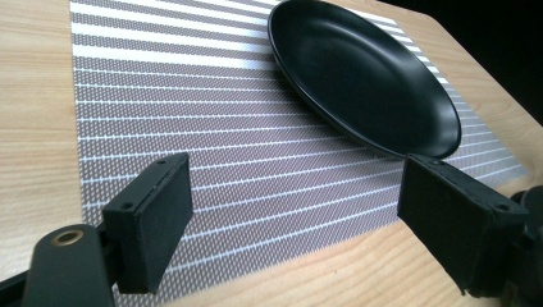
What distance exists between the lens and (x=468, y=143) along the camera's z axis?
31.7 cm

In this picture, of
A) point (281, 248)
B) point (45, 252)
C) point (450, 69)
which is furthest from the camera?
point (450, 69)

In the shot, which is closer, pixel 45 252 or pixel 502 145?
pixel 45 252

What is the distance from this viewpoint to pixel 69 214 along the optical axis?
123mm

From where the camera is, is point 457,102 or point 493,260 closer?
point 493,260

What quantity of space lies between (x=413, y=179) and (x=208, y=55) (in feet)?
0.600

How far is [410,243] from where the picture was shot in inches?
7.68

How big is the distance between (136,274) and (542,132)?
1.984 feet

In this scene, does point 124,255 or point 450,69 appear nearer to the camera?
point 124,255

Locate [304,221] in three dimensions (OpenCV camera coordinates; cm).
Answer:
(2.0, 4.2, 17.0)

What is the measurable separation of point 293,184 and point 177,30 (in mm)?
154

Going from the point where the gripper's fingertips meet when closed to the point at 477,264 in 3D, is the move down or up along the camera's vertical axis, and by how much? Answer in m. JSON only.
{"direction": "down", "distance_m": 0.019}

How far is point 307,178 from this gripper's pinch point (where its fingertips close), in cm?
7.9

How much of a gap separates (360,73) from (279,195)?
18.6 centimetres

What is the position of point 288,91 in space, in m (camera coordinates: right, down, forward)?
(0.014, -0.053, 0.235)

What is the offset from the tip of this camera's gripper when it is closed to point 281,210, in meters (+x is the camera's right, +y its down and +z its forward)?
(-0.004, 0.027, 0.054)

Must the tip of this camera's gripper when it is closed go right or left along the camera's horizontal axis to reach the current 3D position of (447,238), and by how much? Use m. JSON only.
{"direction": "right", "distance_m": 0.038}

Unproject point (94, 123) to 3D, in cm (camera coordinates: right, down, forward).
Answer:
(-9.7, -1.7, 15.0)

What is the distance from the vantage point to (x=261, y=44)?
0.258 m

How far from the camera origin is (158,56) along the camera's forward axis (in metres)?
0.196

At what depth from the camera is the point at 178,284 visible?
12.5 centimetres

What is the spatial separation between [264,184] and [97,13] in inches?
6.70

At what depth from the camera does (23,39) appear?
161 mm

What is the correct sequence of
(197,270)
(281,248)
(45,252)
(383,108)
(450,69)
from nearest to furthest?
(45,252), (197,270), (281,248), (383,108), (450,69)

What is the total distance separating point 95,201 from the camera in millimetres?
130

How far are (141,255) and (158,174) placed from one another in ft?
0.073

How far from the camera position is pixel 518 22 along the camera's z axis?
1.014 metres
